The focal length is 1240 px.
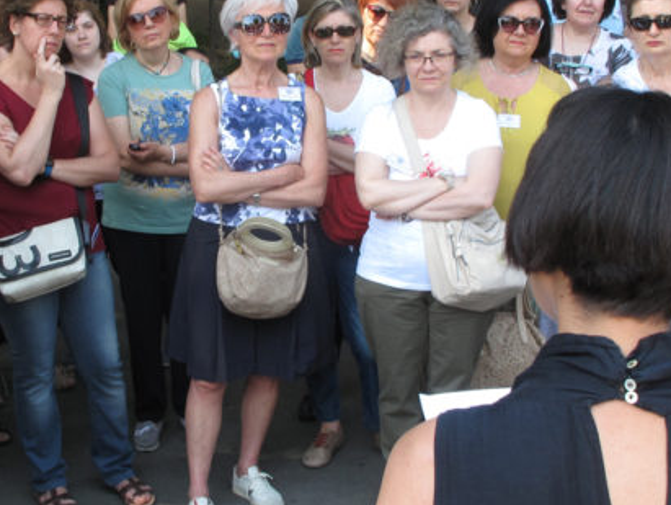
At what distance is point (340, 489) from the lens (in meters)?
5.07

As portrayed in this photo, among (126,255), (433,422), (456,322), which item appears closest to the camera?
(433,422)

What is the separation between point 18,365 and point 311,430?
1580 mm

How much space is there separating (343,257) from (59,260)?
4.72 feet

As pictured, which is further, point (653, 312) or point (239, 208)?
point (239, 208)

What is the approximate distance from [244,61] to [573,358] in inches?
131

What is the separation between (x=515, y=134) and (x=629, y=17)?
0.79 m

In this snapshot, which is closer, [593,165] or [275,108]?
[593,165]

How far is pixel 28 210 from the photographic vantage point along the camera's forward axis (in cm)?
452

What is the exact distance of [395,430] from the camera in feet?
14.8

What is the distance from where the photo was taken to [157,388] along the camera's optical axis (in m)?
5.55

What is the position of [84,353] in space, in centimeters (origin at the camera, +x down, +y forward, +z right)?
(39, 471, -96)

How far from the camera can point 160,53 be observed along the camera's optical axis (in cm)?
536

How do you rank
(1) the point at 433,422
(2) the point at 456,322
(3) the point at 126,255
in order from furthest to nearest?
1. (3) the point at 126,255
2. (2) the point at 456,322
3. (1) the point at 433,422

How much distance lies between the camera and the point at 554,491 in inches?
58.7

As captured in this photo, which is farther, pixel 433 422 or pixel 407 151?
pixel 407 151

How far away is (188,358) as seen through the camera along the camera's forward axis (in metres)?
4.68

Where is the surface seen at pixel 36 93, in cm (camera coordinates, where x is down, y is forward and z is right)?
(-60, 463, -113)

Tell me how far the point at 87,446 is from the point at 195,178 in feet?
5.18

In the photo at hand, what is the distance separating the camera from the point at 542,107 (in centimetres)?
488

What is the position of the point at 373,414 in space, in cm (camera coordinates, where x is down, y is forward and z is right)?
(73, 565, 17)

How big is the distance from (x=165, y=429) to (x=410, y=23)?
2248 millimetres

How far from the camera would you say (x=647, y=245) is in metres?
1.57
